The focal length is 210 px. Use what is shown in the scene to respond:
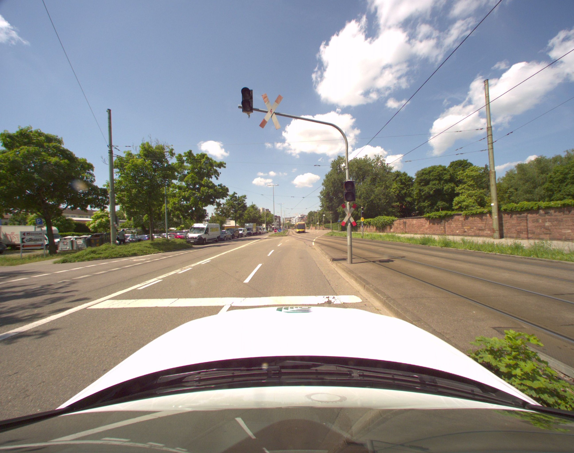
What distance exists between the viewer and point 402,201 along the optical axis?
230ft

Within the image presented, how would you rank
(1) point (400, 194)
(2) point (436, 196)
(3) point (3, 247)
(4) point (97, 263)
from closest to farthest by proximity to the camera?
(4) point (97, 263)
(3) point (3, 247)
(1) point (400, 194)
(2) point (436, 196)

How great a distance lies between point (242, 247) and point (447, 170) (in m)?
79.4

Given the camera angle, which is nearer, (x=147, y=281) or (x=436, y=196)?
(x=147, y=281)

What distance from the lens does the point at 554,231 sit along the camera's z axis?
38.6 ft

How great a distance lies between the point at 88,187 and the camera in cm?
1885

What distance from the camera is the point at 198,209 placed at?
2821 cm

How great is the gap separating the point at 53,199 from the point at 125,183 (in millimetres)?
9275

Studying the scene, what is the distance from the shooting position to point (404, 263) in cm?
766

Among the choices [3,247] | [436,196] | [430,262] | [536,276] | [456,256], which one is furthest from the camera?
[436,196]

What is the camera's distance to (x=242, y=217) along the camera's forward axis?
164ft

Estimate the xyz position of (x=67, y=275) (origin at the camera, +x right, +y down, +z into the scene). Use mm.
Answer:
(-8480, 1899, 8143)

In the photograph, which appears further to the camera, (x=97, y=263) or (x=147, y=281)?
(x=97, y=263)

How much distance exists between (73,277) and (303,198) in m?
24.2

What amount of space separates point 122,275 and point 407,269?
968cm

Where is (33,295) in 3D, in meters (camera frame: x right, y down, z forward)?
(-6.57, 1.77, 5.48)

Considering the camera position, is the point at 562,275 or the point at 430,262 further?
the point at 430,262

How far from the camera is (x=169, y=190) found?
26.3 metres

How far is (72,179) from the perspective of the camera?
57.2 ft

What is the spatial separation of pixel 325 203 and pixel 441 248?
144ft

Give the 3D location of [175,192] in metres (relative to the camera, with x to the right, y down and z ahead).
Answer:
(-14.87, -4.23, 27.69)

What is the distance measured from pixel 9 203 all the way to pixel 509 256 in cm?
2839

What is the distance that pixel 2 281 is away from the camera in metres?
7.86
